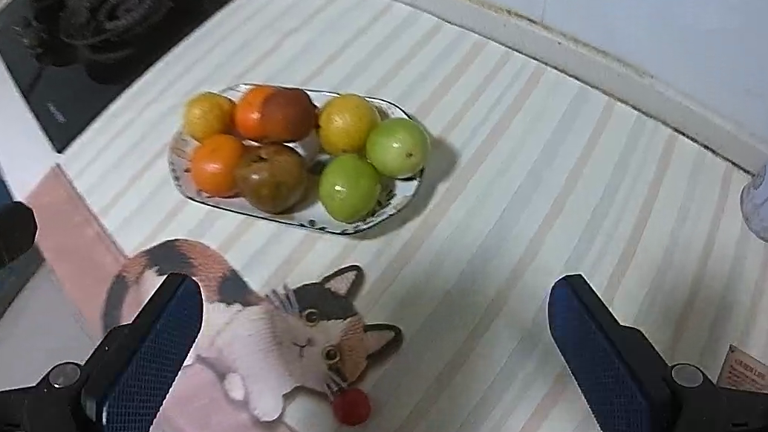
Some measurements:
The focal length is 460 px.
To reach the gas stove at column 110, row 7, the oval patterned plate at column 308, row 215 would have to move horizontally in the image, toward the left.
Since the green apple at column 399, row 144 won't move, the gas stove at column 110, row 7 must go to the right in the image to meet it.
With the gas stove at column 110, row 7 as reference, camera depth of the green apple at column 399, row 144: closer.
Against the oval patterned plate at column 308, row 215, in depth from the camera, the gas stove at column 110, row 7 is farther.
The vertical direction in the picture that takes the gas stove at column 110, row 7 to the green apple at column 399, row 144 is down.
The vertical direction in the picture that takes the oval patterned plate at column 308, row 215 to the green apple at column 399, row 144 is up.
